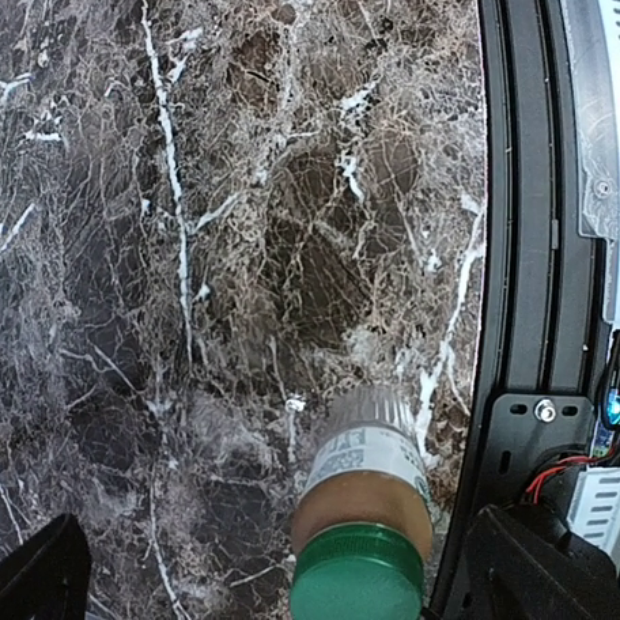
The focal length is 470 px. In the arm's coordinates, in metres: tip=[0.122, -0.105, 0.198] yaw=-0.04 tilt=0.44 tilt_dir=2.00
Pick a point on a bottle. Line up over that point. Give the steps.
Bottle: pixel (359, 521)
Spot straight below the gripper: (343, 373)
Gap right in the picture ~ 0.017 m
Gap up in the picture ~ -0.015 m
Picture right, in the arm's axes = (cos(yaw), sin(yaw)) = (cos(-0.04), sin(-0.04)) = (0.999, -0.040)
Picture up, in the arm's axes = (-sin(yaw), cos(yaw)) = (0.040, 0.999)
Move = gap right * picture right + gap up * picture up = 0.017 * (0.999, -0.040) + (-0.015) * (0.040, 0.999) = (0.016, -0.016) m
New position = tip + move = (0.122, -0.105) + (0.016, -0.016) = (0.138, -0.121) m
Length of the move = sqrt(0.016**2 + (-0.016)**2) = 0.023 m
Lined up before the move (within 0.02 m)? 0.023 >= 0.02, so no
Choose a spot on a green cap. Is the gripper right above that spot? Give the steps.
Green cap: pixel (359, 571)
Spot straight below the gripper: (343, 373)
Gap right in the picture ~ 0.018 m
Gap up in the picture ~ -0.021 m
Picture right, in the arm's axes = (cos(yaw), sin(yaw)) = (cos(-0.04), sin(-0.04)) = (0.999, -0.040)
Picture up, in the arm's axes = (-sin(yaw), cos(yaw)) = (0.040, 0.999)
Move = gap right * picture right + gap up * picture up = 0.018 * (0.999, -0.040) + (-0.021) * (0.040, 0.999) = (0.017, -0.022) m
New position = tip + move = (0.122, -0.105) + (0.017, -0.022) = (0.139, -0.127) m
Length of the move = sqrt(0.017**2 + (-0.022)**2) = 0.028 m
Lined up (within 0.02 m)? 0.028 >= 0.02, so no
